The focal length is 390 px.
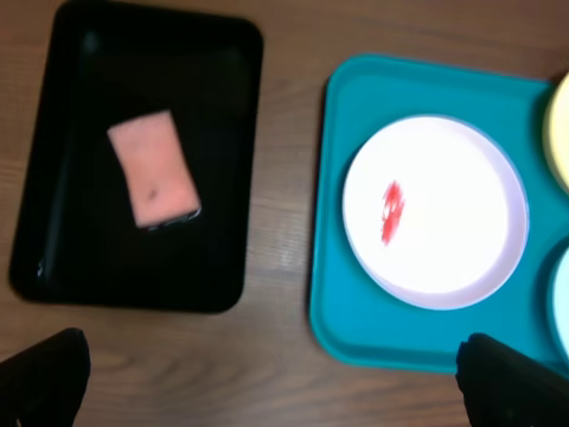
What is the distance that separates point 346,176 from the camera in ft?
1.269

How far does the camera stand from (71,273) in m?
0.337

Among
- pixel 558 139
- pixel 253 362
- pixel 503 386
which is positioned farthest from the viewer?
pixel 558 139

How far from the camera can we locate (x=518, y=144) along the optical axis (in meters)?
0.418

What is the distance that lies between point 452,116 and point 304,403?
1.070 feet

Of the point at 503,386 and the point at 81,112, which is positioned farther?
the point at 81,112

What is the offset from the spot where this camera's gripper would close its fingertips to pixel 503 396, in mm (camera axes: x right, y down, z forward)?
(48, 4, -15)

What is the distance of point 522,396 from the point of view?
0.074 metres

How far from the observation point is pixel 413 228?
38.6 centimetres

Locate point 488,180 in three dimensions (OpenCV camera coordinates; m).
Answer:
(0.209, -0.033, 0.398)

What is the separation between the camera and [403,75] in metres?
0.407

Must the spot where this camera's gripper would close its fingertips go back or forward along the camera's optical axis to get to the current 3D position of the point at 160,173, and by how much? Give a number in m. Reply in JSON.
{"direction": "forward", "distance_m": 0.235}

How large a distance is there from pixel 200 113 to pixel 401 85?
21.2cm

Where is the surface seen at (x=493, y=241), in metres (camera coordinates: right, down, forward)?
(0.212, 0.028, 0.394)

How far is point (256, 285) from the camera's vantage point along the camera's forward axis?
360 millimetres

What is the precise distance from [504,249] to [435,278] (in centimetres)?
7.9

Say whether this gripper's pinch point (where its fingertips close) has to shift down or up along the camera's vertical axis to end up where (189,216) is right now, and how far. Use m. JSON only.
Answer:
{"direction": "up", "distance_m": 0.031}

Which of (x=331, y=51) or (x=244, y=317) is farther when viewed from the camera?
(x=331, y=51)

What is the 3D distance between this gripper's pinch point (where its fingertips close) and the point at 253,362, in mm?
276

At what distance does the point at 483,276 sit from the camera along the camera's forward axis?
385mm

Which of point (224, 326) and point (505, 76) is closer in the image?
point (224, 326)

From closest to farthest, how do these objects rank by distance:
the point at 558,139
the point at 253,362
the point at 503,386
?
the point at 503,386 → the point at 253,362 → the point at 558,139

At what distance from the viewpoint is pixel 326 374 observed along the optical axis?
14.06 inches

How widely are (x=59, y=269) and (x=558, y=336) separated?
1.537 ft

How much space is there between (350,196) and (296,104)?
4.32 inches

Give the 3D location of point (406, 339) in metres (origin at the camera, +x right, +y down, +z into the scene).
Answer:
(0.116, 0.121, 0.371)

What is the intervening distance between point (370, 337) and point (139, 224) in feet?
0.773
